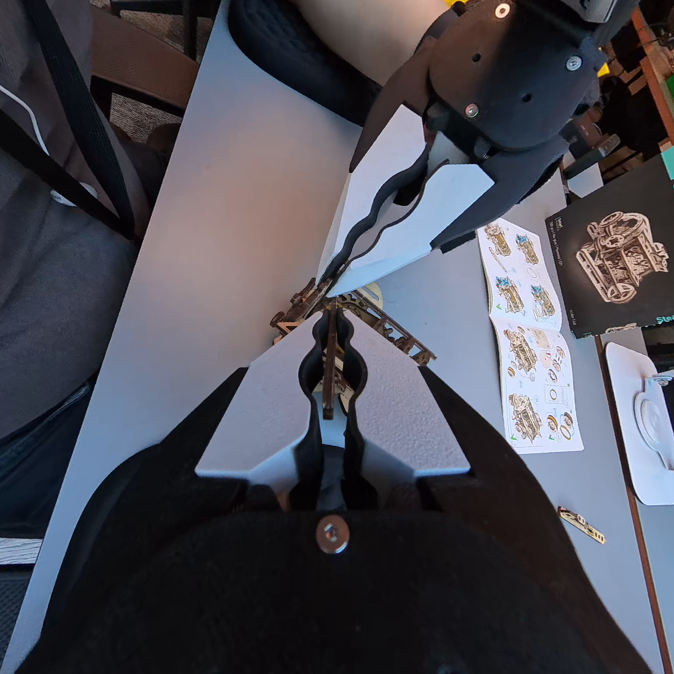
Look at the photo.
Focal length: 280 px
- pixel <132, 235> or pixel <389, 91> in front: pixel <389, 91>
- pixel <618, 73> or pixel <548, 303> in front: pixel <548, 303>
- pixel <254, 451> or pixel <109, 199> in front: pixel <254, 451>
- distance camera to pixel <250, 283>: 21.6 centimetres
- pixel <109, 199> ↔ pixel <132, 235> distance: 2.5 centimetres
